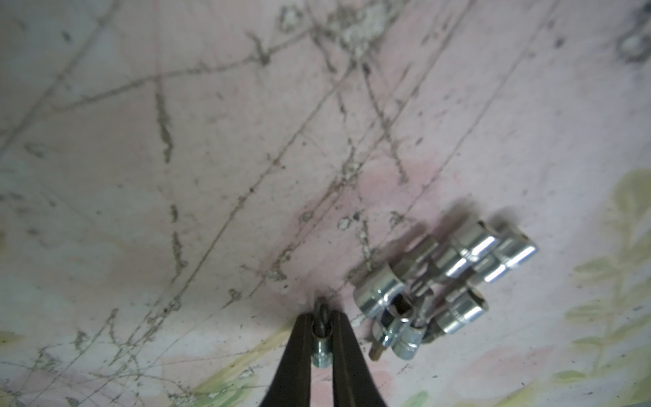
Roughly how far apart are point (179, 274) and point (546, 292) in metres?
0.15

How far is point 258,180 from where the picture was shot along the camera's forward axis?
0.06 m

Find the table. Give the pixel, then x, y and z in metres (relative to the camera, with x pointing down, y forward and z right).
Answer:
(176, 176), at (-0.005, 0.060, -0.038)

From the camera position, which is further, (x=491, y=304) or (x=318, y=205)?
(x=491, y=304)

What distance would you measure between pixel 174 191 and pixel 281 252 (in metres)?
0.04

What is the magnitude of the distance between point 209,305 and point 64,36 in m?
0.08

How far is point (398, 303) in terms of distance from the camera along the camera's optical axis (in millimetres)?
84

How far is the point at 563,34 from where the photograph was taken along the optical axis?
0.164ft

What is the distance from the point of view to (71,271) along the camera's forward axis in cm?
7.4

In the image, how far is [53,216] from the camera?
0.06m

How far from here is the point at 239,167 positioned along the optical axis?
60mm

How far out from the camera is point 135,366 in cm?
10.4

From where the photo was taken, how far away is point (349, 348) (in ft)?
0.24

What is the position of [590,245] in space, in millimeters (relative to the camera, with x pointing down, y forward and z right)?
(16, 84, 100)

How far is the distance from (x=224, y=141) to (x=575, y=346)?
196mm

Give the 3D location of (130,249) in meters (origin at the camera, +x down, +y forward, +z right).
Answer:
(0.015, 0.071, -0.059)

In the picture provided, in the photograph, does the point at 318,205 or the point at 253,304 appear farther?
the point at 253,304

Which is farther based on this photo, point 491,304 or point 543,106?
point 491,304
